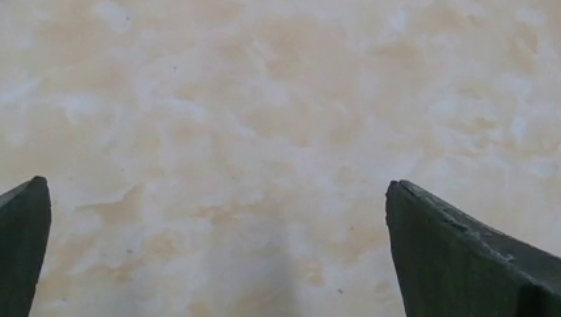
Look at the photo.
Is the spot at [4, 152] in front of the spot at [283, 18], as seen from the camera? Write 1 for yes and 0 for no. 1
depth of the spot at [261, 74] around 0.278 m
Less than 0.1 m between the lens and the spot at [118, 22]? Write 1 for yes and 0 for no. 0
